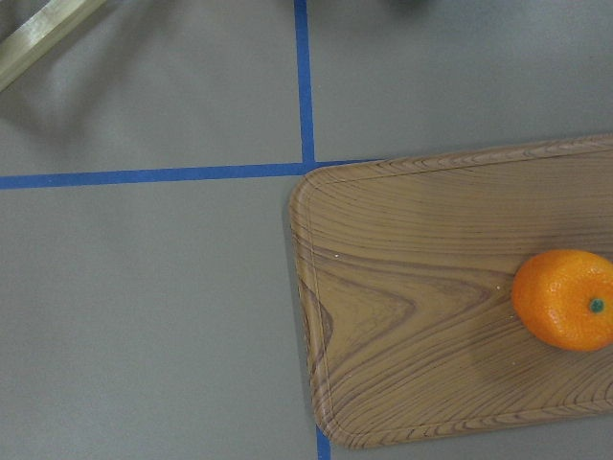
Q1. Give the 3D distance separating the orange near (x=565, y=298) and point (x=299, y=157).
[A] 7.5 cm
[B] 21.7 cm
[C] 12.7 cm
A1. [B] 21.7 cm

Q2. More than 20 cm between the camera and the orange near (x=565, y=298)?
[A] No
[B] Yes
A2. [B] Yes

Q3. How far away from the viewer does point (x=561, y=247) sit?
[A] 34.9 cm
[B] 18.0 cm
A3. [A] 34.9 cm

